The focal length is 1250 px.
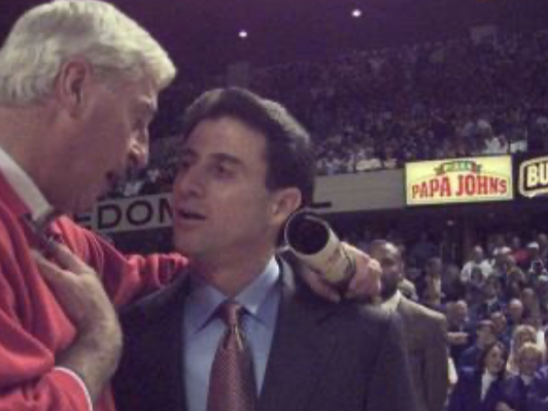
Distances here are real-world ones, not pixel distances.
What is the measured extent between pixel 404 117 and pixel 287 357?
24.3 metres

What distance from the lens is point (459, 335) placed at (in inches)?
398

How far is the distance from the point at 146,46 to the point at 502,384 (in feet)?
24.8

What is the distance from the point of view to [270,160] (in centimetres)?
207

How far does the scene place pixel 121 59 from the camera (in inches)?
65.4

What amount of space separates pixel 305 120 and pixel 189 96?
3.83 metres

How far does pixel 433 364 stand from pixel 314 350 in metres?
3.34

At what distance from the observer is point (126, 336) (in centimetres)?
201

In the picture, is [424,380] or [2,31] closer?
[424,380]

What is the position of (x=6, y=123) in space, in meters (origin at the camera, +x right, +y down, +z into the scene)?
(-0.36, -0.11, 1.65)

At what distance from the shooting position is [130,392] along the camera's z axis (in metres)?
1.96

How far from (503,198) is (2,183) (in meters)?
20.2

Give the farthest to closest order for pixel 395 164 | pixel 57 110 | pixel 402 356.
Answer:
1. pixel 395 164
2. pixel 402 356
3. pixel 57 110

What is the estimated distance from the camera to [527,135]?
22.3 m

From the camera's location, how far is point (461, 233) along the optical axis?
78.7ft

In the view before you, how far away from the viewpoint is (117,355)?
5.38ft

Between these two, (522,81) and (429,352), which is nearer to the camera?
(429,352)

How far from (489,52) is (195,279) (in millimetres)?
25987

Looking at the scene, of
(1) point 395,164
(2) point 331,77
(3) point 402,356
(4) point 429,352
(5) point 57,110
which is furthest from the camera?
(2) point 331,77

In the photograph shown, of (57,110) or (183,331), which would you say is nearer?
(57,110)

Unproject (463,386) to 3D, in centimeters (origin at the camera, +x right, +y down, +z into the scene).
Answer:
(133, 129, 900)

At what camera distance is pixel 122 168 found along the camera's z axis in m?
1.77

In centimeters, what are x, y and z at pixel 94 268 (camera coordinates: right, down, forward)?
(-31, 11, 214)
